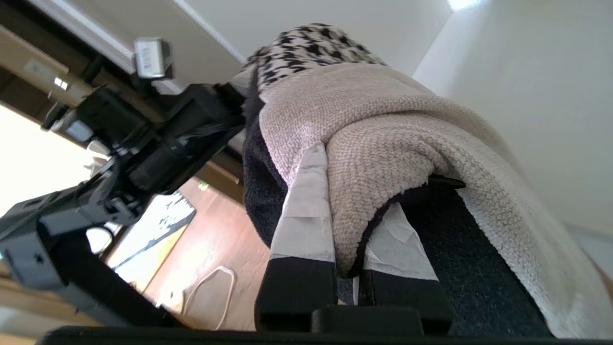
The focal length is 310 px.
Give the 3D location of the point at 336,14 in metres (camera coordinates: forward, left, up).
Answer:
(0.590, -0.054, 0.307)

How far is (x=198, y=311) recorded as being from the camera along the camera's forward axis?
69.49 inches

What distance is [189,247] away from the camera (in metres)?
2.291

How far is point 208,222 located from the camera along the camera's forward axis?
2.317 m

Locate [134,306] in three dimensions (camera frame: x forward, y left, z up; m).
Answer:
(0.578, 0.329, -0.251)

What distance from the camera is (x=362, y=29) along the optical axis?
0.630 m

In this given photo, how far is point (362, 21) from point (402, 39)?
4.82 inches

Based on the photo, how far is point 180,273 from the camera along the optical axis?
216.3 centimetres

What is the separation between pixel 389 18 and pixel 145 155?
565 millimetres

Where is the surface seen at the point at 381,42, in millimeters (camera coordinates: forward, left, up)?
(663, -160, 283)

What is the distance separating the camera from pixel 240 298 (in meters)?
1.573

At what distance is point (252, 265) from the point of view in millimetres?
1652

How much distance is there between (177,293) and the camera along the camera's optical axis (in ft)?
6.689

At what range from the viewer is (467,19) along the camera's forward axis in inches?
27.14
